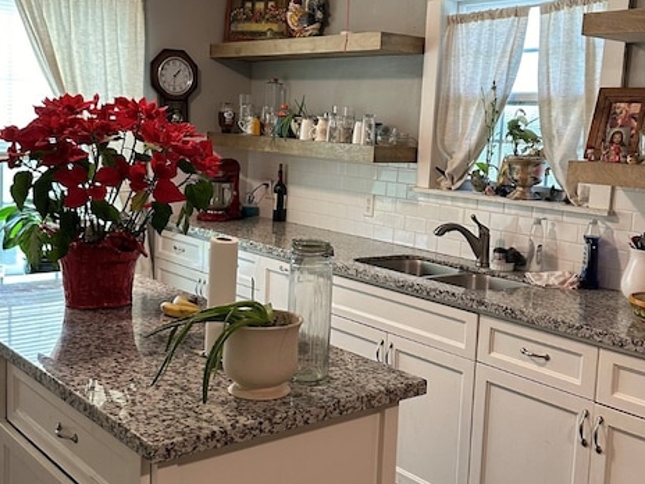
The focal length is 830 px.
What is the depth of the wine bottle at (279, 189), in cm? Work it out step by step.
Edges: (280, 163), (279, 223)
Real size ≈ 34.9 cm
Size in the image = sqrt((280 - 279)^2 + (223 - 163)^2) = 60 px
Depth = focal length * real size / size in the image = 830 * 34.9 / 60 = 482.8 cm
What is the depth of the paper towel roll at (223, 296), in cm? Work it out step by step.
Edges: (213, 236), (208, 351)
Real size ≈ 27.1 cm
Size in the image = sqrt((213 - 208)^2 + (351 - 236)^2) = 115 px
Depth = focal length * real size / size in the image = 830 * 27.1 / 115 = 195.6 cm
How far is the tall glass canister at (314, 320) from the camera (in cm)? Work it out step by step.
Edges: (312, 239), (306, 383)
Real size ≈ 32.4 cm
Size in the image = sqrt((312 - 306)^2 + (383 - 239)^2) = 144 px
Depth = focal length * real size / size in the image = 830 * 32.4 / 144 = 186.8 cm
